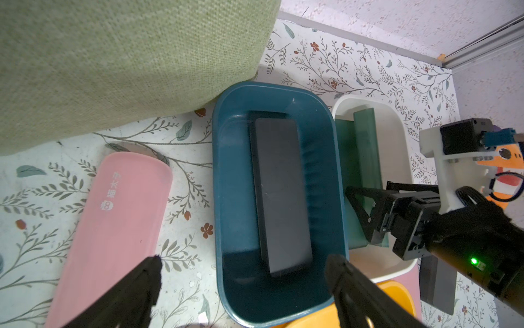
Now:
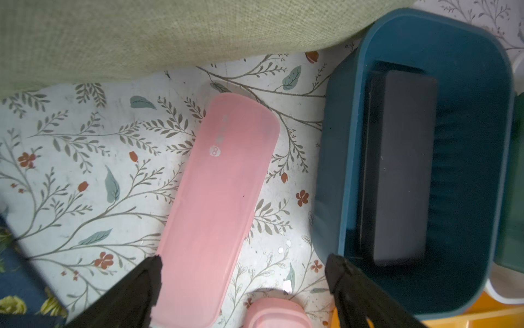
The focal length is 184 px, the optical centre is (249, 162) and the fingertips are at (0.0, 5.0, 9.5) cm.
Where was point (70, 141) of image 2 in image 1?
out of view
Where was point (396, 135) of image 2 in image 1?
[270, 166]
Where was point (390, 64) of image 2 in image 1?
[261, 112]
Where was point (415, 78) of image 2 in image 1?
[278, 121]
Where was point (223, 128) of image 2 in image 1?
[117, 182]
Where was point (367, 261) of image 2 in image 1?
[268, 275]
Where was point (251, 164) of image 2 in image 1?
[146, 210]
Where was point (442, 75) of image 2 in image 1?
[298, 117]
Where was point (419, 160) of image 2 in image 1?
[292, 182]
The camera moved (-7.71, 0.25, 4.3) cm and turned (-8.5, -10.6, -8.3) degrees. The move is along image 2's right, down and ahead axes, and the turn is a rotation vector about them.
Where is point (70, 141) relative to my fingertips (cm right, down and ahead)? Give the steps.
In image 1: out of view, so can't triangulate
Estimated depth ≈ 16.3 cm
Right of the camera = (x - centre x) * depth / focal length = (70 - 249) * 16.3 / 184 = -15.9 cm
Down from the camera = (y - centre y) * depth / focal length = (141 - 162) * 16.3 / 184 = -1.9 cm
From the fingertips = (right, down, depth) - fingertips = (-15.9, -1.9, 16.3) - (0.0, 5.0, 9.5) = (-15.9, -6.9, 6.8) cm
Between the fingers? no
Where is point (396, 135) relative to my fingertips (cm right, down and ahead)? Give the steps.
In image 1: (270, 166)
Lens distortion: small
Corrected for the turn = (270, 166) rotated by (8.5, 10.6, 8.3) degrees = (307, 144)
Disparity in x = 307 - 396 = -89 px
Pixels from centre = 307 - 249 = 58 px
Depth = (focal length * move right - pixels from centre * move ahead) / disparity = (184 * (-7.71) - 58 * 4.3) / (-89) = (-1418.64 - 249.4) / (-89) = -1668.04 / (-89) = 18.7 cm
Right of the camera ≈ 15.1 cm
Down from the camera ≈ -2.6 cm
From the fingertips = (right, down, depth) - fingertips = (15.1, -2.6, 18.7) - (0.0, 5.0, 9.5) = (15.1, -7.6, 9.2) cm
Between the fingers? no
